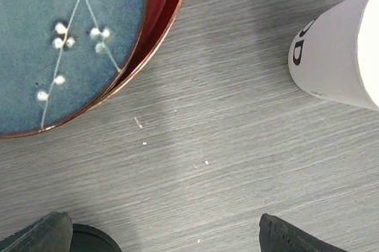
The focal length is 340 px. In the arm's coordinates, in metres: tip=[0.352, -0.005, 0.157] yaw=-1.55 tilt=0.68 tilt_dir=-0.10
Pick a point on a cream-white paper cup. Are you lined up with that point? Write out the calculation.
Cream-white paper cup: at (344, 45)
Spot straight below the gripper: (148, 163)
Offset right in the picture ~ 0.104 m
Offset up in the picture ~ 0.082 m
Picture right, in the arm's axes = (cos(yaw), sin(yaw)) = (cos(-1.55), sin(-1.55)) = (0.021, -1.000)
Picture up, in the arm's axes = (-sin(yaw), cos(yaw)) = (1.000, 0.021)
Move = offset right * picture right + offset up * picture up = 0.104 * (0.021, -1.000) + 0.082 * (1.000, 0.021) = (0.084, -0.102) m
New position = tip + move = (0.352, -0.005) + (0.084, -0.102) = (0.436, -0.107) m
Length of the move = sqrt(0.084**2 + (-0.102)**2) = 0.132 m
Lined up (within 0.02 m)? 0.132 >= 0.02, so no
